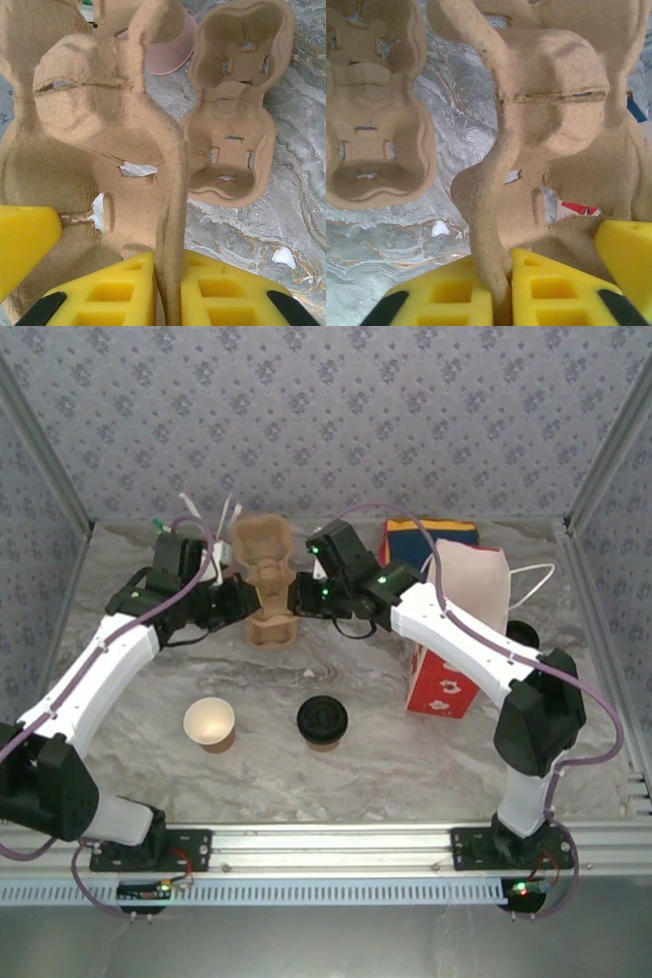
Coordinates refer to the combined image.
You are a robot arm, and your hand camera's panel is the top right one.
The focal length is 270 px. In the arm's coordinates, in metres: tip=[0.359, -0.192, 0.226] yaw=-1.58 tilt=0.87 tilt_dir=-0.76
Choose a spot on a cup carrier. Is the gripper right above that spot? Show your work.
Cup carrier: pixel (549, 122)
Spot straight below the gripper: (366, 225)
Error right in the image ≈ -0.002 m
Error up in the image ≈ 0.044 m
Image right, in the arm's axes = (cos(yaw), sin(yaw)) = (cos(-1.58), sin(-1.58)) = (-0.009, -1.000)
Image up, in the arm's axes = (-sin(yaw), cos(yaw)) = (1.000, -0.009)
Move = error right * image right + error up * image up = -0.002 * (-0.009, -1.000) + 0.044 * (1.000, -0.009) = (0.044, 0.002) m
New position = tip + move = (0.359, -0.192) + (0.044, 0.002) = (0.403, -0.190) m
Length of the move = sqrt(0.044^2 + 0.002^2) = 0.044 m
Lined up (within 0.02 m)? 0.044 >= 0.02, so no
